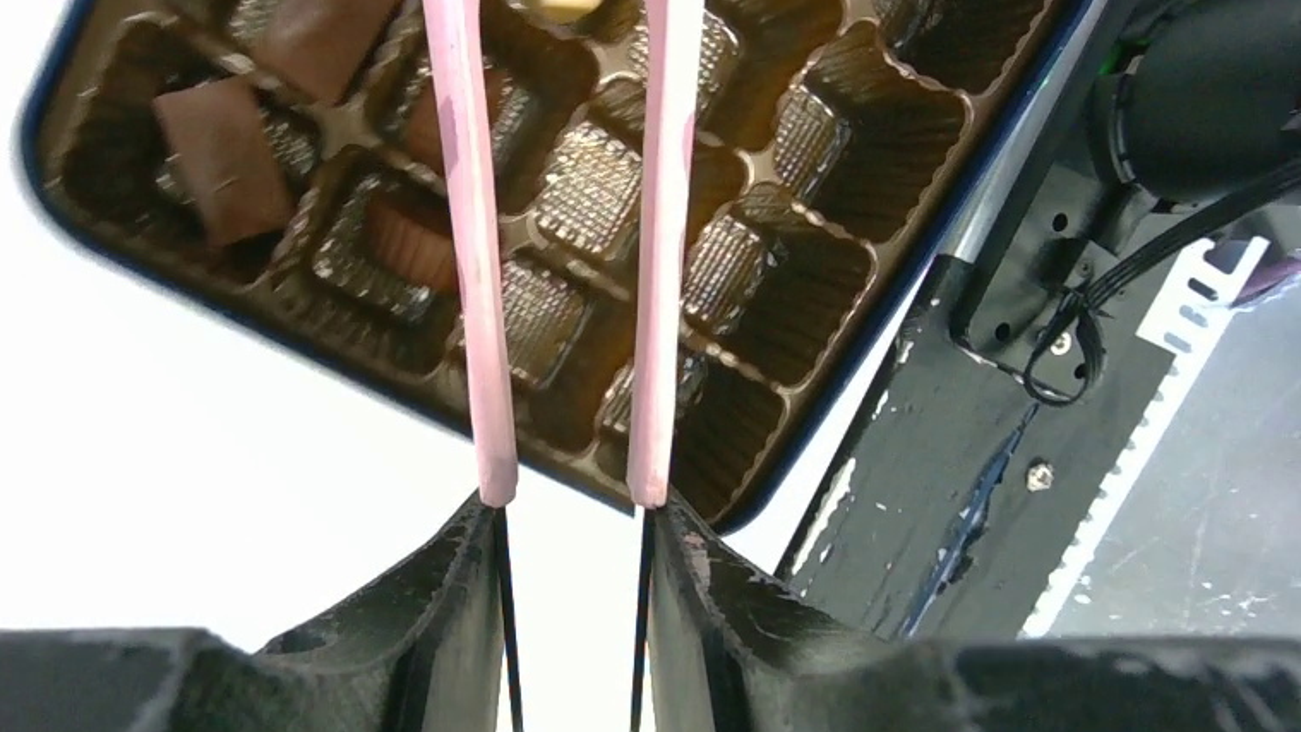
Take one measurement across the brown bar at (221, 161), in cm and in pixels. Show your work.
Actual span ≈ 2.3 cm
Edges: (176, 177), (269, 146)
Span in pixels = √((269 - 176)² + (177 - 146)²) = 98 px
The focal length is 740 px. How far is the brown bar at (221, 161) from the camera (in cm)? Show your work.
Depth = focal length · actual span / span in pixels = 740 · 2.3 / 98 = 17.4 cm
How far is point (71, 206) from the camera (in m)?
0.145
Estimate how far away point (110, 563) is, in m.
0.216
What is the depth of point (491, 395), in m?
0.115
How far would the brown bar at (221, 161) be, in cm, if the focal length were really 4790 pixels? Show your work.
Depth = focal length · actual span / span in pixels = 4790 · 2.3 / 98 = 112.4 cm
